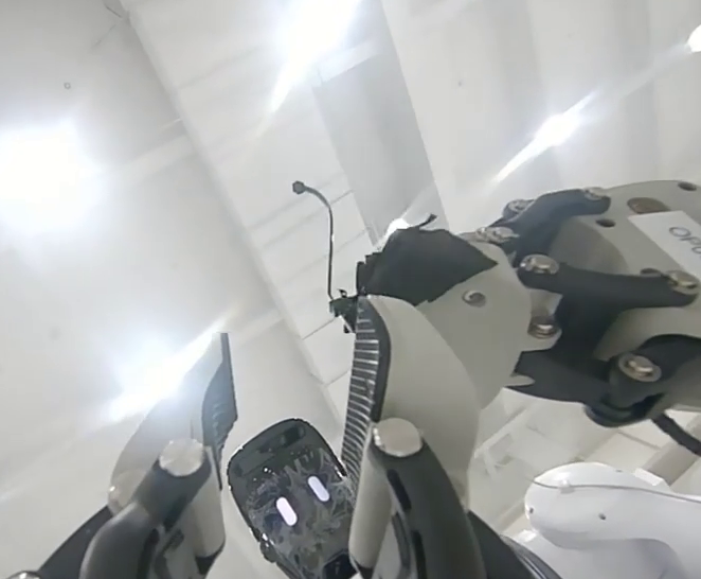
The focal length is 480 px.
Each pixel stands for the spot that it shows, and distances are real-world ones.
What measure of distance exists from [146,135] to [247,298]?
0.931 metres

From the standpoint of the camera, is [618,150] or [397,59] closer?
[397,59]

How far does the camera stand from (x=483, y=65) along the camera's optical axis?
2.886 m

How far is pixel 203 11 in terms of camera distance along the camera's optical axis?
196.1 centimetres

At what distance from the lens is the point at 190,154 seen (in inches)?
86.14

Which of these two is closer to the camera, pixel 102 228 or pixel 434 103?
pixel 102 228

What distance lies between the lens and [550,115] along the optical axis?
306.4cm

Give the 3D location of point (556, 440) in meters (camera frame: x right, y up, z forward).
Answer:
(1.652, -1.270, 4.051)

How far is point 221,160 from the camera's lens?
83.43 inches

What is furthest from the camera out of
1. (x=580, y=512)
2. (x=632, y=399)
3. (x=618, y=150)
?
(x=618, y=150)

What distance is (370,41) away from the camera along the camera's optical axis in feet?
8.082

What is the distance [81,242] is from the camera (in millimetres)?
2013

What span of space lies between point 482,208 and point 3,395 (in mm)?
2782

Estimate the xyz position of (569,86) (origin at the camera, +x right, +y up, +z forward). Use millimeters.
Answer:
(1255, 1177, 3138)

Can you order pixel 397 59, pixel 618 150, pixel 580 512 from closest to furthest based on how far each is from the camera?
pixel 580 512 → pixel 397 59 → pixel 618 150

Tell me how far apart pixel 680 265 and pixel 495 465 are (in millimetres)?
4118

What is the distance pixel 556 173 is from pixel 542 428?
206.1cm

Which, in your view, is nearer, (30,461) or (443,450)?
(443,450)

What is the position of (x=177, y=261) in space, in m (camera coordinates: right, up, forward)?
(-0.874, 0.130, 2.268)

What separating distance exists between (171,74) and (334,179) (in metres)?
0.857

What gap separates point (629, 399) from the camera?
0.186 m

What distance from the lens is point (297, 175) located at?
230.6 centimetres

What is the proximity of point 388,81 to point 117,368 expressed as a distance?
6.566 feet
